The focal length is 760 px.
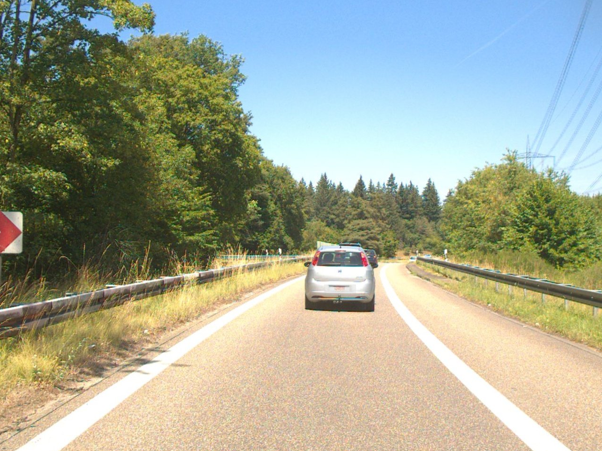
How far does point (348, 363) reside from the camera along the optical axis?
9.88 metres

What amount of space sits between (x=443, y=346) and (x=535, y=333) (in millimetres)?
3026

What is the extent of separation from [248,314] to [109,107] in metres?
11.9

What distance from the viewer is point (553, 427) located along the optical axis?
6.65m

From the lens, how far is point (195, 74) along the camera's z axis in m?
41.5

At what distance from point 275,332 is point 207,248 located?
28.4 m

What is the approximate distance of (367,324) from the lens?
15.0 metres

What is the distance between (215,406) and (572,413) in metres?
3.34

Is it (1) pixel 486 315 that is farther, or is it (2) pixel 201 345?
(1) pixel 486 315

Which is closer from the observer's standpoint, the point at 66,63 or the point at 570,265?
the point at 66,63

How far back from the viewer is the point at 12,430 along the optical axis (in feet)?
19.6

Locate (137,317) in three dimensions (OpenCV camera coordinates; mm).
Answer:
(-2681, 1449, 12493)

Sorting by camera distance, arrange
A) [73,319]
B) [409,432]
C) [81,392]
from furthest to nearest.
1. [73,319]
2. [81,392]
3. [409,432]

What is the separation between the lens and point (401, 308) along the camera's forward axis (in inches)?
747

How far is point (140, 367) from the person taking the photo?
917 cm

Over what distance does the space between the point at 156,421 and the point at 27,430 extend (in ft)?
3.38

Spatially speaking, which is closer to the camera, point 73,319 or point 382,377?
point 382,377

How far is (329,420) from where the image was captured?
6518mm

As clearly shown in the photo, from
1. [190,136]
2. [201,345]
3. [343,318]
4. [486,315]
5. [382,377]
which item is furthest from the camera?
[190,136]

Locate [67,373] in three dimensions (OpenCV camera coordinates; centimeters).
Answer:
(-238, 144, 773)

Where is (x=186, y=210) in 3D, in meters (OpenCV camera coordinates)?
(-5.46, -0.67, 36.31)

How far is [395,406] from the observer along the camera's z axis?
292 inches

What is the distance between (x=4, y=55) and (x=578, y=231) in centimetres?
4076
